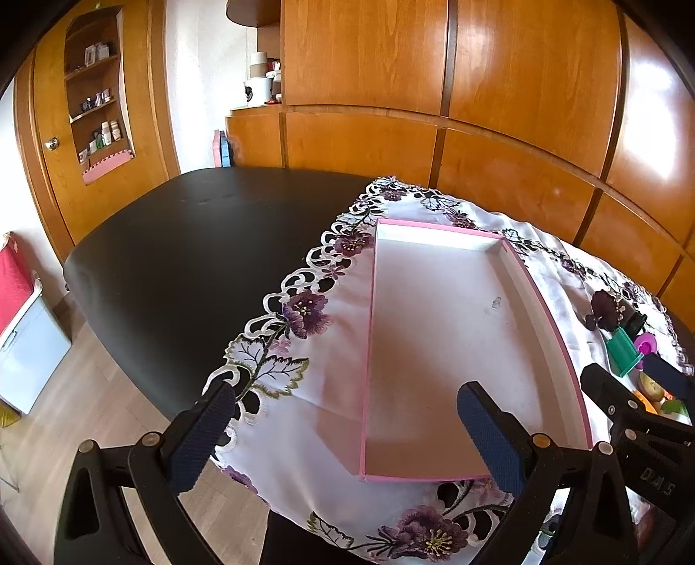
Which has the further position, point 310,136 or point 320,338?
point 310,136

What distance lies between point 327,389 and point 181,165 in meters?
1.873

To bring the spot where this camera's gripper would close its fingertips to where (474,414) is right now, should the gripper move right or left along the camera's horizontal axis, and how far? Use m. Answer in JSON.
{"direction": "right", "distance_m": 0.050}

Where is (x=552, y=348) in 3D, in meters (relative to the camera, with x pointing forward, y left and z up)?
(0.196, -0.198, -0.042)

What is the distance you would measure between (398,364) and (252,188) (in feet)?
1.557

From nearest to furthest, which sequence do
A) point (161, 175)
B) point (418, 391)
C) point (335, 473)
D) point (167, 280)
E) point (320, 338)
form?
point (335, 473), point (418, 391), point (320, 338), point (167, 280), point (161, 175)

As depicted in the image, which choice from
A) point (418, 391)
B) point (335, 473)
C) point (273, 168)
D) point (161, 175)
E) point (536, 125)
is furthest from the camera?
point (161, 175)

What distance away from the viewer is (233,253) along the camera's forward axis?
32.5 cm

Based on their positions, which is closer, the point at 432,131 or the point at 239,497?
the point at 432,131

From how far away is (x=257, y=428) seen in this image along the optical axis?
6.71 inches

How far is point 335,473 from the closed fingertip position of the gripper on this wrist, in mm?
80

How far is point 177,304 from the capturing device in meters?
0.260

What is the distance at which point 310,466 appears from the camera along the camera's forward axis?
0.504 ft

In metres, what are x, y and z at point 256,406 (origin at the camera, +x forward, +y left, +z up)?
(0.182, 0.066, -0.076)

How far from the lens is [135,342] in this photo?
0.224 meters

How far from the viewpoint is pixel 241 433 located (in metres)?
0.168

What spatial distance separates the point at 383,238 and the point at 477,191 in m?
0.313

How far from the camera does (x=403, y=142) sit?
0.476 metres

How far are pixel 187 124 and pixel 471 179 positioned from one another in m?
1.602

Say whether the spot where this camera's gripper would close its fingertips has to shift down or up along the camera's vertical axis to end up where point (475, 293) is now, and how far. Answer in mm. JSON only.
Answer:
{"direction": "up", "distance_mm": 46}

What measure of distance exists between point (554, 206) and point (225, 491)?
1.180m

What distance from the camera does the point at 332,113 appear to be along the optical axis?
1.581ft

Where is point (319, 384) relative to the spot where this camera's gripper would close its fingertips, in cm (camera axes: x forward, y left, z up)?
(6.5, 1.9, -2.6)

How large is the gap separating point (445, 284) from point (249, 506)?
2.743 feet

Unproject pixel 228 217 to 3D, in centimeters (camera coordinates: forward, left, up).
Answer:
(40.6, 19.8, 14.7)

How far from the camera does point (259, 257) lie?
0.317 metres

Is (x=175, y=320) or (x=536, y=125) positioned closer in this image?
(x=175, y=320)
